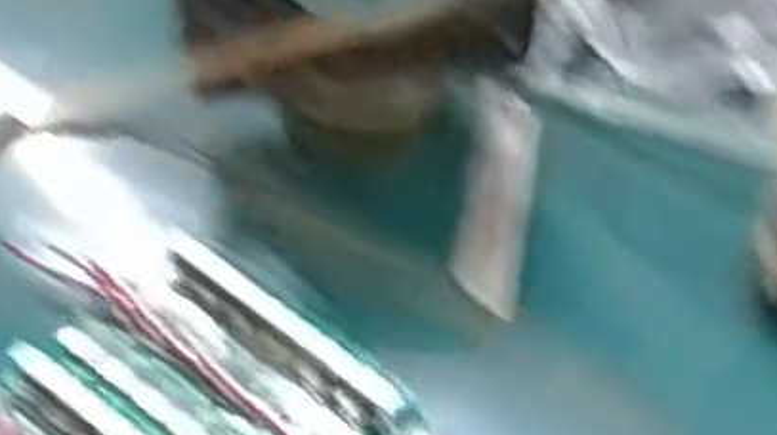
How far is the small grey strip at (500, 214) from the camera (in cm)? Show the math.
Opposite edges: (512, 87), (477, 306)
Actual size ≈ 7.9 cm
Size in pixels = √((512 - 477)² + (306 - 87)²) = 222 px
Focal length ≈ 1480 px
Distance = focal length · actual size / size in pixels = 1480 · 7.9 / 222 = 52.7 cm
